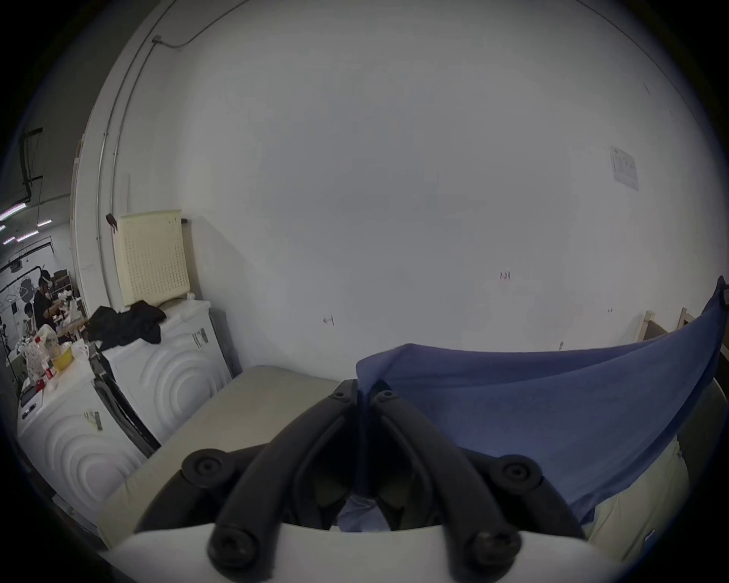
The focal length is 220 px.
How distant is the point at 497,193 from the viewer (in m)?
0.552

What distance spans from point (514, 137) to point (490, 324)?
2.158 feet

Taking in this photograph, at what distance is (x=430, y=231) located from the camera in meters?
0.646

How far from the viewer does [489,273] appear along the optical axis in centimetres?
63.6

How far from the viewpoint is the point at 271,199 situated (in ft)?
2.436

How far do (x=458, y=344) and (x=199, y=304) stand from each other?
45.44 inches

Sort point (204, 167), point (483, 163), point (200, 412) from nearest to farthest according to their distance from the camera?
point (483, 163), point (200, 412), point (204, 167)

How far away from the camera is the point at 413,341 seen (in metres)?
0.776

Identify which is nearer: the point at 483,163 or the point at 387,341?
the point at 483,163

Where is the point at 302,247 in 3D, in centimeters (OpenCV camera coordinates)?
(-23.2, -16.9, 77.0)

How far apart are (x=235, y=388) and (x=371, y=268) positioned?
760 millimetres

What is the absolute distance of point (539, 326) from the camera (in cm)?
63.5

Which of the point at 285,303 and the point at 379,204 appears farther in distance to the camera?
the point at 285,303

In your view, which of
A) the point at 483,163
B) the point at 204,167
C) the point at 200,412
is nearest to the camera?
the point at 483,163

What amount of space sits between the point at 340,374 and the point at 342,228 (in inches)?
24.18

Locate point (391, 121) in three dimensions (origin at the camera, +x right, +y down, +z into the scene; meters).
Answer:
(0.086, -0.560, 0.558)

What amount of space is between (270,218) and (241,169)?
285 millimetres

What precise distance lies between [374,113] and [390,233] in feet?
1.408

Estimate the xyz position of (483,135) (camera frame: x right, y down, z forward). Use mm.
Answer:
(380, -502, 500)

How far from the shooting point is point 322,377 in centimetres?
94.0

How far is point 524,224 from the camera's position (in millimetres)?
555

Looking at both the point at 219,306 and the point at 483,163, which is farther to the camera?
the point at 219,306

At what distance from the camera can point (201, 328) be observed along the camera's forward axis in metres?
0.804
